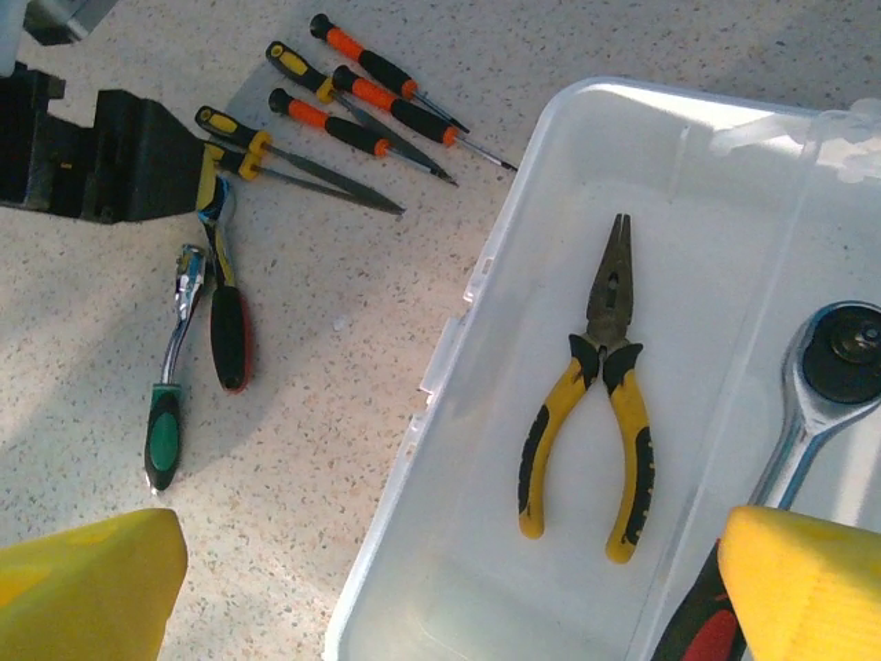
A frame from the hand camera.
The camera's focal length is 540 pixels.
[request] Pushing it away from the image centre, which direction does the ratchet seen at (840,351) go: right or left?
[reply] right
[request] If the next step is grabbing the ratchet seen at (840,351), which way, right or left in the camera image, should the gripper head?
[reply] right
